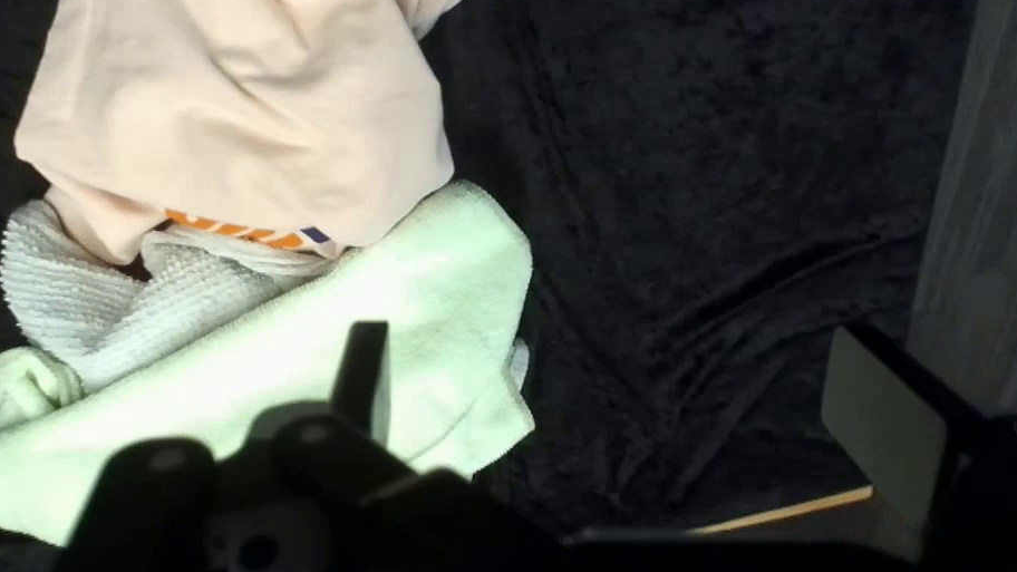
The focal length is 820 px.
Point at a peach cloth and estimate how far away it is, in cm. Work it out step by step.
Pixel: (233, 102)
Edges: (50, 30), (440, 104)
Size in pixels = √((440 - 50)² + (104 - 30)²) = 397 px
True size ≈ 17.2 cm
Depth = focal length · true size / size in pixels = 820 · 17.2 / 397 = 35.5 cm
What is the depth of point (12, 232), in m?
0.422
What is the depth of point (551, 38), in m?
0.418
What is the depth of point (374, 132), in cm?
35.2
